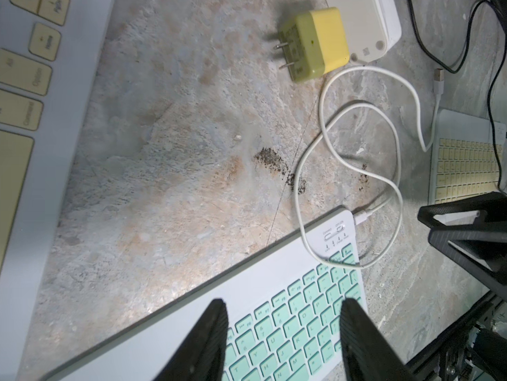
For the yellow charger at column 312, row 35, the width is 50 mm.
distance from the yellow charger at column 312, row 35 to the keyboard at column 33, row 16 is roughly 156 mm
